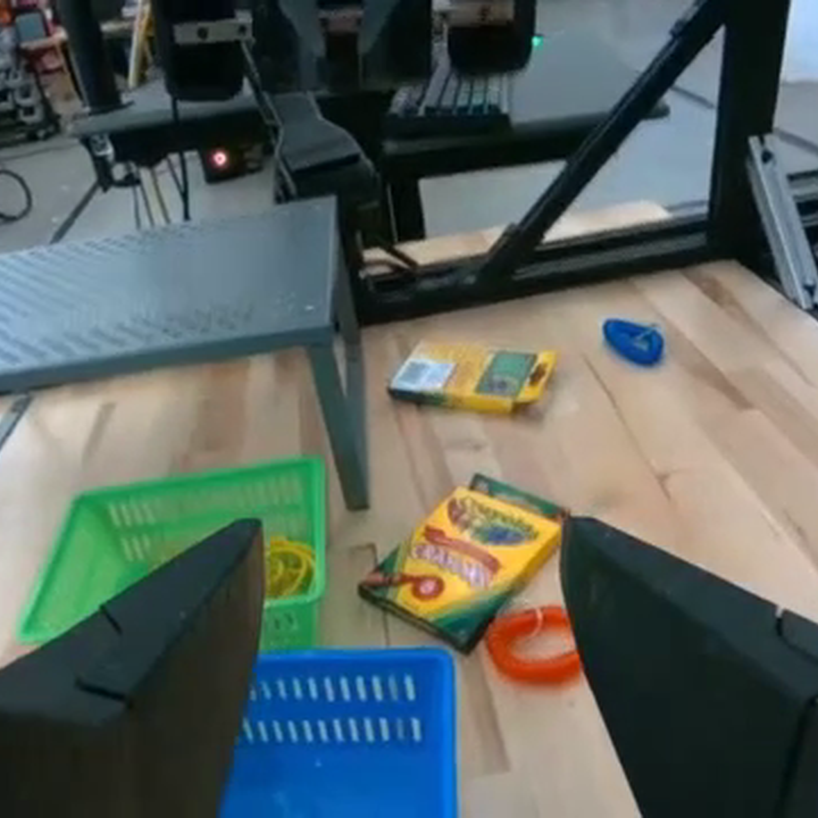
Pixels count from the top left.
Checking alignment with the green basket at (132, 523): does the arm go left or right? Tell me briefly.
Left for the green basket at (132, 523).

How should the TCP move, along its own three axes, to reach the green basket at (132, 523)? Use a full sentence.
You'd move 0.143 m to the left, 0.159 m down and 0.301 m forward.

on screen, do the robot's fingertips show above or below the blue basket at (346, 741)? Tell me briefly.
In the photo, the robot's fingertips are above the blue basket at (346, 741).

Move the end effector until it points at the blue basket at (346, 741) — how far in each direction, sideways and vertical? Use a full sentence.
The offset is 0.012 m to the left and 0.196 m down.

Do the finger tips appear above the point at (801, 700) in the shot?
Yes.

